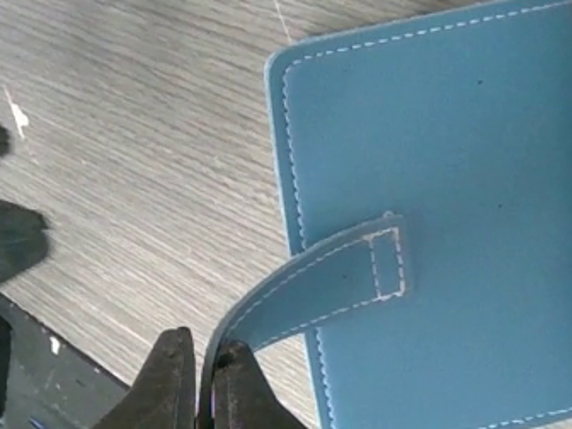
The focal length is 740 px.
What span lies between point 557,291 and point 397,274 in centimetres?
4.0

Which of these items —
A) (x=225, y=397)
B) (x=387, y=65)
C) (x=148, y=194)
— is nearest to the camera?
(x=225, y=397)

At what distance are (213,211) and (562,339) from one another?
0.423 feet

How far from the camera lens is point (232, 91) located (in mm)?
244

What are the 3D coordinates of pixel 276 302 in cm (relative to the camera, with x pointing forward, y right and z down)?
(15.2, -0.2, 1.8)

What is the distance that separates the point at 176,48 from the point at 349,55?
109 mm

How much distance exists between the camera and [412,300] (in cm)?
17.0

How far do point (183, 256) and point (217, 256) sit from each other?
17 millimetres

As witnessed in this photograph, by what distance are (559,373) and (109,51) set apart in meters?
0.19

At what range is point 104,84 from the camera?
27.8cm

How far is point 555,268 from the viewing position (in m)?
0.17

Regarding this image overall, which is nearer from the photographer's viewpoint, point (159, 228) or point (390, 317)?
point (390, 317)

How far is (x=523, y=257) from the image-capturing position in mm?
173

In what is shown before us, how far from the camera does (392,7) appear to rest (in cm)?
20.6

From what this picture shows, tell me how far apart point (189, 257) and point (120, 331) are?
0.204 feet

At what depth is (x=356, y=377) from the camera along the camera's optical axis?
169mm

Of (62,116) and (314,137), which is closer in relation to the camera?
(314,137)

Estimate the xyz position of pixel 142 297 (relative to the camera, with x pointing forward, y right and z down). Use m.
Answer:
(0.301, -0.060, 0.034)

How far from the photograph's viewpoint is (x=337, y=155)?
0.16m

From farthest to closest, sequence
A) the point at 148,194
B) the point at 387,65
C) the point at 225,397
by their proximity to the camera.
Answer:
1. the point at 148,194
2. the point at 387,65
3. the point at 225,397

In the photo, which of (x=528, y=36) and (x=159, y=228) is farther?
(x=159, y=228)

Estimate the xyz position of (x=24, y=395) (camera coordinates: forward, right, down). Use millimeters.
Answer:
(374, -138, 96)

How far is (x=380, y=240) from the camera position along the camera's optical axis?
0.545ft
